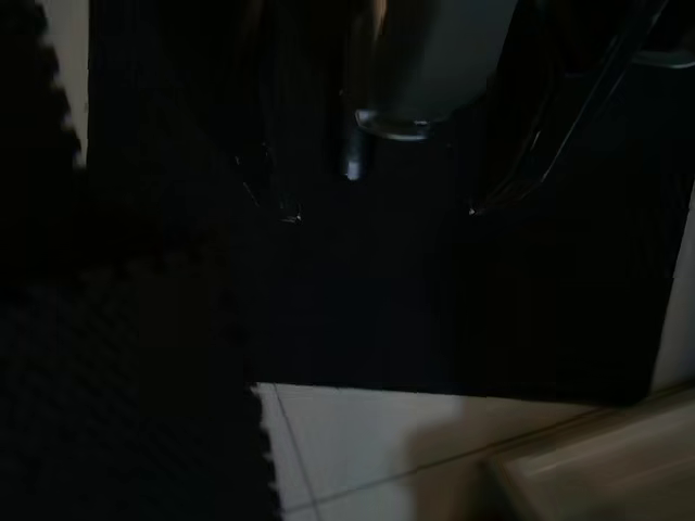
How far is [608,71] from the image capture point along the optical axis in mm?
64

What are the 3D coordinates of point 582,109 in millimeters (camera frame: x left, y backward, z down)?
(-38, -69, -26)

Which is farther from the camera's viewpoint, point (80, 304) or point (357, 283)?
point (357, 283)

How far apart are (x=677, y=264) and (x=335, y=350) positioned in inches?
23.12

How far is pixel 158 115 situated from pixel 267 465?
0.54 meters

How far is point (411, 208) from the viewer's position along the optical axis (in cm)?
63.7

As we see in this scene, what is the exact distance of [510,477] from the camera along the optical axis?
0.64 meters

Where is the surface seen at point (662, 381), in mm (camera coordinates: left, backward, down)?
(-560, -757, 204)

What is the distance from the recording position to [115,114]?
56.9 centimetres

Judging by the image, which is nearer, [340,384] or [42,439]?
[42,439]

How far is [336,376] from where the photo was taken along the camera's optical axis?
2.199 feet

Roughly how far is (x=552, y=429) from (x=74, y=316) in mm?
745

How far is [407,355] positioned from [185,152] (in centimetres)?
44.4

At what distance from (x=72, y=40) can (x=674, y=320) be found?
101.3 centimetres

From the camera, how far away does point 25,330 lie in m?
0.42

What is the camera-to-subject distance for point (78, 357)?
452 millimetres

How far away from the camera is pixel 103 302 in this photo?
1.576ft

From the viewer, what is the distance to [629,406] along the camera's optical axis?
29.39 inches

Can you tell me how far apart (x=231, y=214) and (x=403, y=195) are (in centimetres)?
24.8

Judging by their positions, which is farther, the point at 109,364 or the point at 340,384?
the point at 340,384

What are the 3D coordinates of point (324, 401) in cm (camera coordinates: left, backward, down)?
(3.7, -67.8, 21.1)
